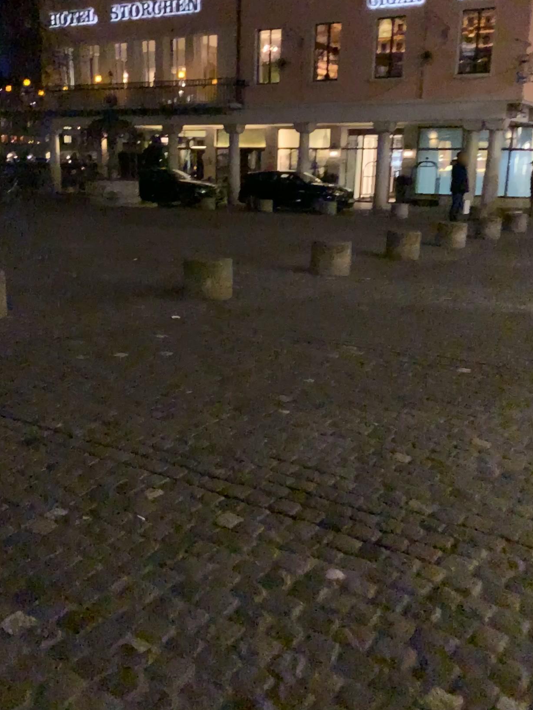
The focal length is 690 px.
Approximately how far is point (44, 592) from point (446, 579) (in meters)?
1.25

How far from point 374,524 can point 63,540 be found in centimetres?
110

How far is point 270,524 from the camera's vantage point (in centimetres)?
254

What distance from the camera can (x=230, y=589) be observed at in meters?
2.15

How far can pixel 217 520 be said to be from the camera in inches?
100

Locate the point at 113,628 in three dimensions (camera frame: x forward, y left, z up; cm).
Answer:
(196, 43, -76)

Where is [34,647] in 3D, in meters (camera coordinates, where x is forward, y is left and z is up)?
(1.87, 0.62, -0.79)

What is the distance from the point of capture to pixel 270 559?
7.58 ft

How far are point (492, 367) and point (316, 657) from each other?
313 cm

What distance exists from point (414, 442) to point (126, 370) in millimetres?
1944

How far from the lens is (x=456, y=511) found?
2680 mm

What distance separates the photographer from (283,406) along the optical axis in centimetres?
380

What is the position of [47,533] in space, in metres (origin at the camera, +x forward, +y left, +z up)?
(2.44, 0.77, -0.63)

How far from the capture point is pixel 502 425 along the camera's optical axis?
3.57 metres

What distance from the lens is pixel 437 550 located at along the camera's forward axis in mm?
2401

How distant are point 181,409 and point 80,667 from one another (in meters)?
1.97

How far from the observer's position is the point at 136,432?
3.37m
